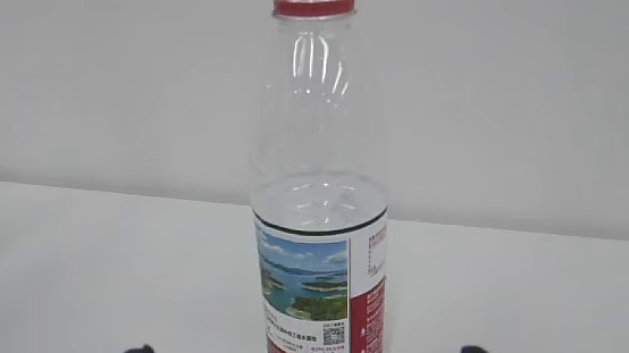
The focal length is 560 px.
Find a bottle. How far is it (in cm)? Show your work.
Location: (318, 227)
Edge pixels: (254, 216), (387, 216)
Span in the image = 387 - 254 = 133 px
Real span ~ 5.9 cm
Depth = focal length * real span / span in the image = 560 * 5.9 / 133 = 24.8 cm
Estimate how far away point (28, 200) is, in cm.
57.1
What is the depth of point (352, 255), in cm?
24.2
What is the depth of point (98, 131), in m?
0.559
